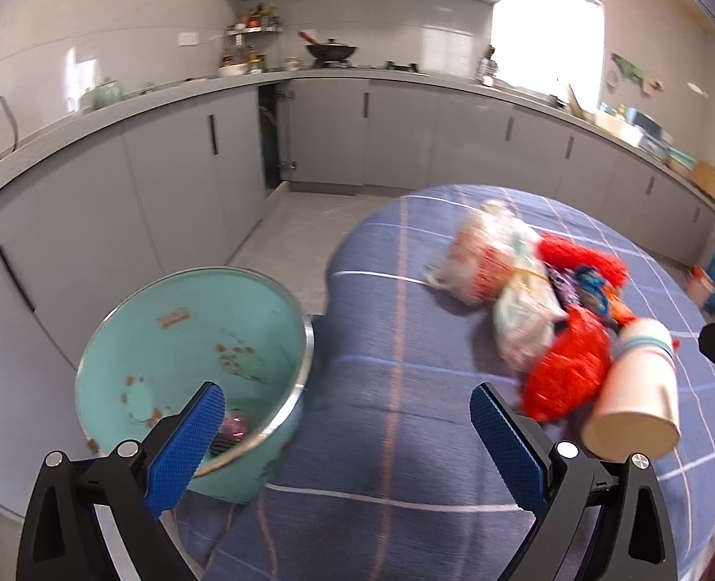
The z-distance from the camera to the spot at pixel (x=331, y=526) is 6 inches.
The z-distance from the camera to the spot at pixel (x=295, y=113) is 60 inches.
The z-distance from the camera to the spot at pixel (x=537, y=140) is 56 inches.
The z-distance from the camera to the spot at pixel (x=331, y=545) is 6 inches.
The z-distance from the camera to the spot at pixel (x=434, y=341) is 8 inches.
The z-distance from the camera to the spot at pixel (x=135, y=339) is 10 inches.
